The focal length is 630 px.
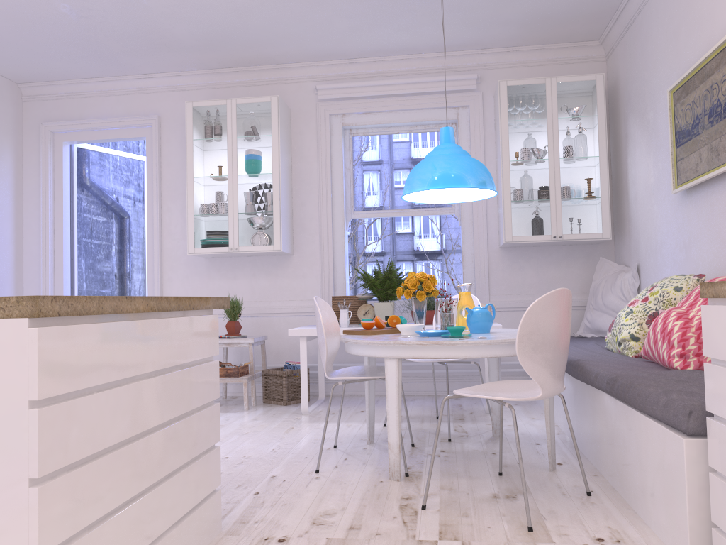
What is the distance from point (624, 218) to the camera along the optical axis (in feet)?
16.2

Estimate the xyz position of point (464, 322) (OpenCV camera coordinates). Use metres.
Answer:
(0.56, 0.27, 3.44)

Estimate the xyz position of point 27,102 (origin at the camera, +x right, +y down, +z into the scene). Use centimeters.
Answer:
(-319, -161, 597)

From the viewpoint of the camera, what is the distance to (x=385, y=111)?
18.2 feet

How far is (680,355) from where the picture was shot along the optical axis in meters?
2.57

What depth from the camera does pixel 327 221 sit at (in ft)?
18.2

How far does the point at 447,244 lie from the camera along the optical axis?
8740 millimetres

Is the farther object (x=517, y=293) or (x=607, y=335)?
(x=517, y=293)

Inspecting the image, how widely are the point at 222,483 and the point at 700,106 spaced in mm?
3059

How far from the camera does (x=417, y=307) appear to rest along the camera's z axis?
3.52 m

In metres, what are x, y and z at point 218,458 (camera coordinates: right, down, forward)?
(-0.52, 0.67, 2.26)

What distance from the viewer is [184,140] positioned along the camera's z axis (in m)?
5.76

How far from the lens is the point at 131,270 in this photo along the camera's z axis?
667cm

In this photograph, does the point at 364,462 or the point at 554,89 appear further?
the point at 554,89

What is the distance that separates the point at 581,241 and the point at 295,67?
289 centimetres

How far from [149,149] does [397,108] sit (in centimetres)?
233

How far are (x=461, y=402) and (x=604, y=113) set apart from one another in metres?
2.52

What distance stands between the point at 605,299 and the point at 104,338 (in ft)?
13.5

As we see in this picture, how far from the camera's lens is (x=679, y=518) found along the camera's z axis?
190cm

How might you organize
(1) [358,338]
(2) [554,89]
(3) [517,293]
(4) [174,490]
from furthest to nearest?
(3) [517,293] → (2) [554,89] → (1) [358,338] → (4) [174,490]

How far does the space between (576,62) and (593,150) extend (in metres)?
0.94

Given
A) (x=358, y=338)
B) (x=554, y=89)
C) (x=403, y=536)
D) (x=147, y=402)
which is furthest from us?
(x=554, y=89)

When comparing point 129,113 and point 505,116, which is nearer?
point 505,116
